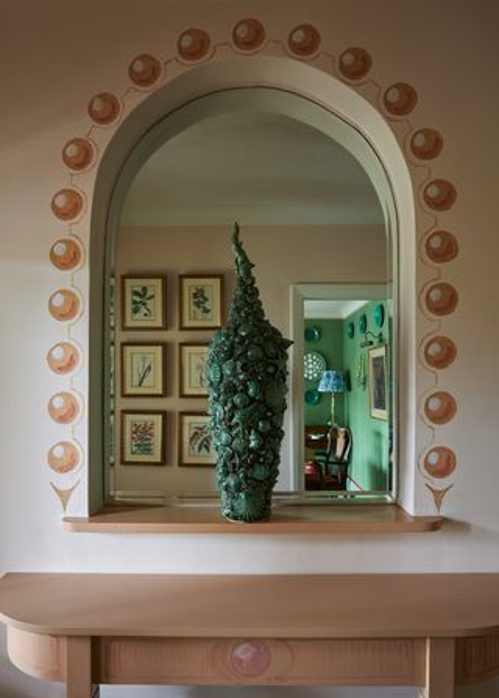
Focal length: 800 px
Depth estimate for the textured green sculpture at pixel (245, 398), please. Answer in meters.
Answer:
1.956
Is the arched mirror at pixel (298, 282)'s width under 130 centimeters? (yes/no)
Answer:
Yes
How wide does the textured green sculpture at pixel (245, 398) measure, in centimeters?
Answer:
17.7
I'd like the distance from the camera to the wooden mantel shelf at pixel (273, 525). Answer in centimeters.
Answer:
198.1
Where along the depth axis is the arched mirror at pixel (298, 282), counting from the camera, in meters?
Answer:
2.164
